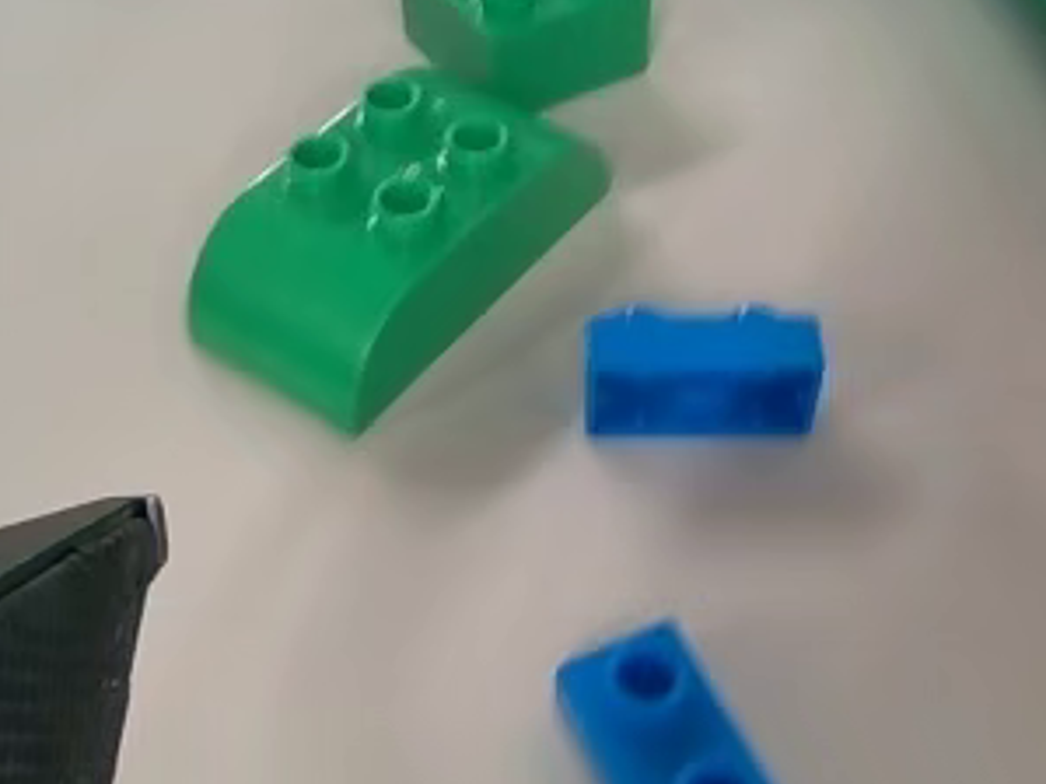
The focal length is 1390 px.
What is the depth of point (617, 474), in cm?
19.4
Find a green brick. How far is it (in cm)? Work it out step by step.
Location: (362, 253)
Opposite edges: (244, 369), (509, 110)
Span in pixels = sqrt((509 - 244)^2 + (369 - 110)^2) = 371 px
Real span: about 5.3 cm
Depth = focal length * real span / span in pixels = 1390 * 5.3 / 371 = 19.9 cm
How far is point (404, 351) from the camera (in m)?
0.191
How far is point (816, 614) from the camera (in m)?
0.178
